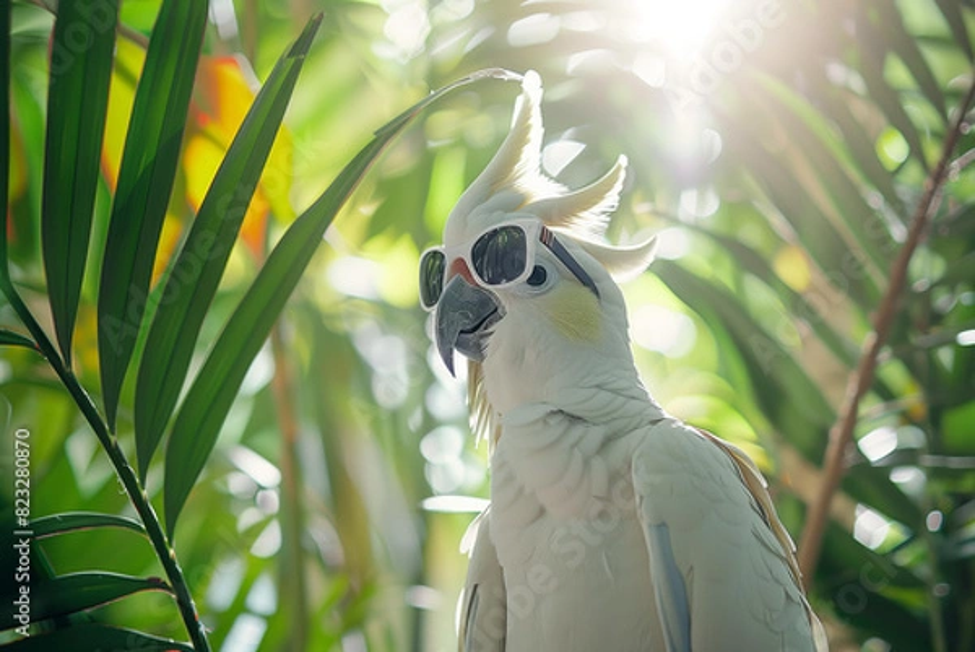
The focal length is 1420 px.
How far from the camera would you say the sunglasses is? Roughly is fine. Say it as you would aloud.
Twenty-four inches.
